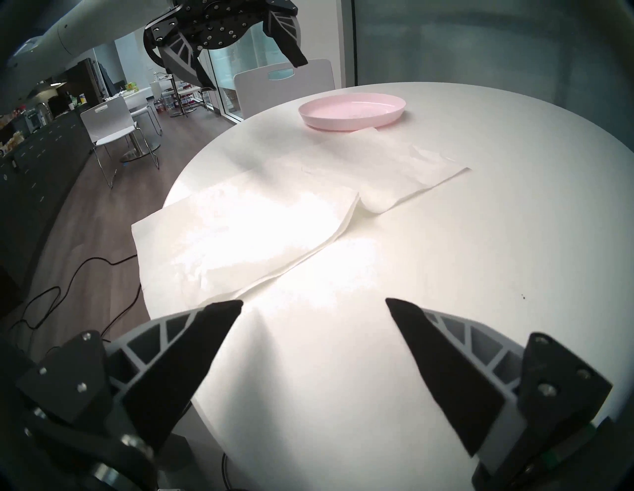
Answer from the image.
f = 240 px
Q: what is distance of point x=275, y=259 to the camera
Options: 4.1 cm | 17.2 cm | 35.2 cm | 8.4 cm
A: 17.2 cm
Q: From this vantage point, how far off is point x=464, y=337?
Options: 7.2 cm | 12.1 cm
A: 7.2 cm
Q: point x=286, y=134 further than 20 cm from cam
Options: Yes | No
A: Yes
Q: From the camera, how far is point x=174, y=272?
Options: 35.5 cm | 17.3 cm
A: 17.3 cm
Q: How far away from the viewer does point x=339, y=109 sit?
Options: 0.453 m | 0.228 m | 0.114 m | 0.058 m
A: 0.453 m
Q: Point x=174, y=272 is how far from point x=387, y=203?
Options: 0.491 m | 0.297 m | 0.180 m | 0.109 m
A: 0.180 m
